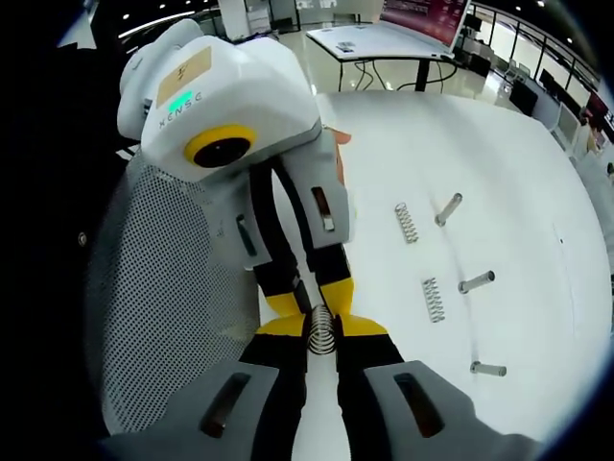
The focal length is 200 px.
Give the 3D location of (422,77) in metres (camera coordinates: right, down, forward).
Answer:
(0.334, -0.465, 0.442)

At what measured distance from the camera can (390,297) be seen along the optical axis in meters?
0.202

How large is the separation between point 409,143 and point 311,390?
0.389 metres

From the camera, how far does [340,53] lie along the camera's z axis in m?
0.254

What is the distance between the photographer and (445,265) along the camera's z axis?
0.209 m

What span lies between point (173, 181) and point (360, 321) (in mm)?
222

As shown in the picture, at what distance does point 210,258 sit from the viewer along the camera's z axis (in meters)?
0.217

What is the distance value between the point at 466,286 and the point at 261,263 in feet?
0.722

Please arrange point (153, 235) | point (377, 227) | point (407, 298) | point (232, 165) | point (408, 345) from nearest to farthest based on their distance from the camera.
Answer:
point (232, 165), point (153, 235), point (408, 345), point (407, 298), point (377, 227)

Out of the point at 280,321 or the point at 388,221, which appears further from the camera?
the point at 388,221

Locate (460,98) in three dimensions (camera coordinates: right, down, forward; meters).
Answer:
(0.436, -0.386, 0.406)

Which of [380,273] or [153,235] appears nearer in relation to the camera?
[153,235]

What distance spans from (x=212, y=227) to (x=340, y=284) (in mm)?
185

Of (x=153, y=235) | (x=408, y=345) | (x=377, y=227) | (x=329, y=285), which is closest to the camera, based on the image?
(x=329, y=285)

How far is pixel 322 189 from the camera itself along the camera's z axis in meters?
0.110

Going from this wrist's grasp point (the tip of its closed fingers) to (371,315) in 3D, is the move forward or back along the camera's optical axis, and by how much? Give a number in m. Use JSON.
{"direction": "forward", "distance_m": 0.070}

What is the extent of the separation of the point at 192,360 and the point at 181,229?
0.141 metres

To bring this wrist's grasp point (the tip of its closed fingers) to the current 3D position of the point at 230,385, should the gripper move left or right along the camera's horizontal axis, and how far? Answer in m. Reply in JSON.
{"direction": "left", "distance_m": 0.031}

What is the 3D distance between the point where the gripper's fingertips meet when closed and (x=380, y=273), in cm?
11.4

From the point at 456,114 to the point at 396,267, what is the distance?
0.437 m

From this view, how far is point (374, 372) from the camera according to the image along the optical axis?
5.2cm

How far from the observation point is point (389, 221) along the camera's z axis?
24.5 cm

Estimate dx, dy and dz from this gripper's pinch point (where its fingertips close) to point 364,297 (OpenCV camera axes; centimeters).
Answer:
(4.8, 1.5, 8.1)

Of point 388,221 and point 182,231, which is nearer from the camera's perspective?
point 182,231

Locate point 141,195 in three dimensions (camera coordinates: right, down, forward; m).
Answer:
(-0.169, -0.030, 0.142)

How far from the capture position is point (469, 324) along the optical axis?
0.169m

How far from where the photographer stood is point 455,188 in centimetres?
25.8
